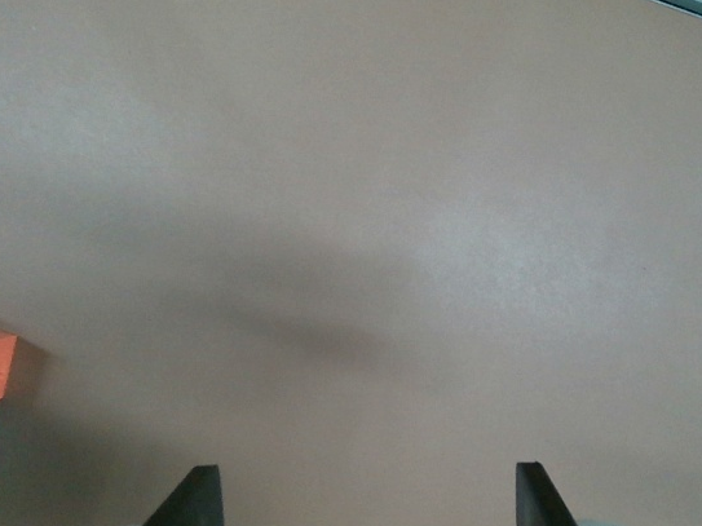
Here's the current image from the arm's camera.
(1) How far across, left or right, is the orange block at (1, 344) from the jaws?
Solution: 328 millimeters to the left.
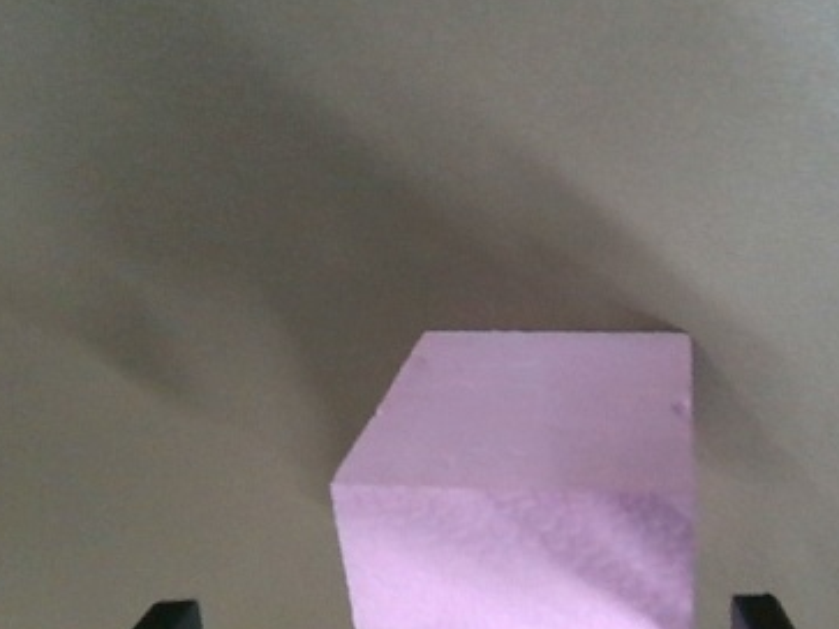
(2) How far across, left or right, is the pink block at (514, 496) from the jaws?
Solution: 9 millimeters to the right.
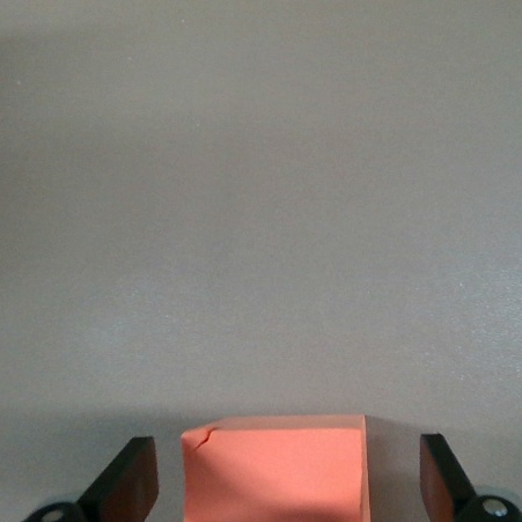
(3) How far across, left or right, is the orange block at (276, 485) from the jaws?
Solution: 3 millimeters to the left.
